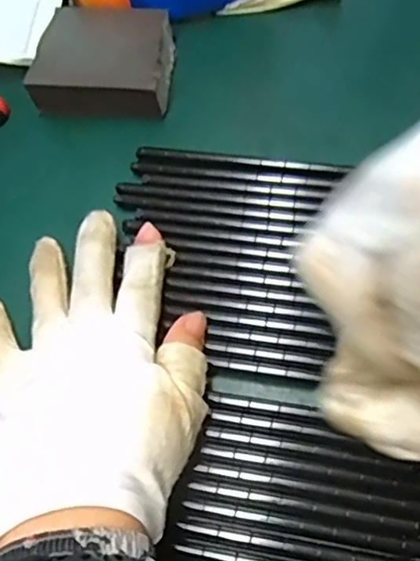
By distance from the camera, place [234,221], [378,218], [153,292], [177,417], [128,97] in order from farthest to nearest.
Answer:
[128,97] → [234,221] → [153,292] → [177,417] → [378,218]

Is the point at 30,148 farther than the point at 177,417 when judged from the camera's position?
Yes

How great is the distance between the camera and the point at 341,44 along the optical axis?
385 millimetres

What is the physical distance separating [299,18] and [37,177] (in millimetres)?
202

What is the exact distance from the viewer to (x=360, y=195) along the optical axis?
0.688 feet

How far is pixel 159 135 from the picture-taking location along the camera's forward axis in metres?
0.359

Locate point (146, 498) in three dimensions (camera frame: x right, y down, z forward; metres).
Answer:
(-0.024, 0.083, 0.225)

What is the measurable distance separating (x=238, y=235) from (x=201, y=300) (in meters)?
0.041

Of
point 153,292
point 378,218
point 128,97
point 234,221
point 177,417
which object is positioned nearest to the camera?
point 378,218

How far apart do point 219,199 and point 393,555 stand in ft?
0.639

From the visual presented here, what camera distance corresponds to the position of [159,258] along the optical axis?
0.298 meters

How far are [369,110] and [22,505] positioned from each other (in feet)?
0.902

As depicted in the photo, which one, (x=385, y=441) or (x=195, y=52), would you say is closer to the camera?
(x=385, y=441)

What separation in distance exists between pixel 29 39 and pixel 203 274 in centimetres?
21.1

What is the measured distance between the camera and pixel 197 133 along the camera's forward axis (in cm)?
35.2

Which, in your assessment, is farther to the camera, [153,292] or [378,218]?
[153,292]

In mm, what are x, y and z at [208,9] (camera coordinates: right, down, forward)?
(0, -182, 405)

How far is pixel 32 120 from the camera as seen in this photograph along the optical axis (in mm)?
387

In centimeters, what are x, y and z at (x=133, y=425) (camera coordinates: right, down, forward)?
(-3.0, 5.7, 23.4)

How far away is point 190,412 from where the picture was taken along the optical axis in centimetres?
24.9

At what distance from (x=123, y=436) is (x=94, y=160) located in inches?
7.71

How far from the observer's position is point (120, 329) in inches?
10.75

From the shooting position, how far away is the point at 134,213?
331 mm
